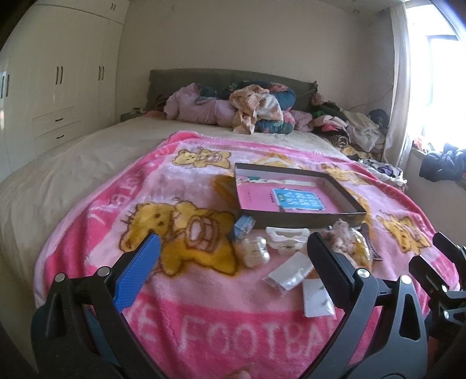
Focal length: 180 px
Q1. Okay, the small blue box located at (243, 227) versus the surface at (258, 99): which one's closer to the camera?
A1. small blue box located at (243, 227)

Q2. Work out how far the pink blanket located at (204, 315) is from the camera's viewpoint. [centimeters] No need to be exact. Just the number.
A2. 17

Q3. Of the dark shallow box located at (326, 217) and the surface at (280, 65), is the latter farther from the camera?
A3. yes

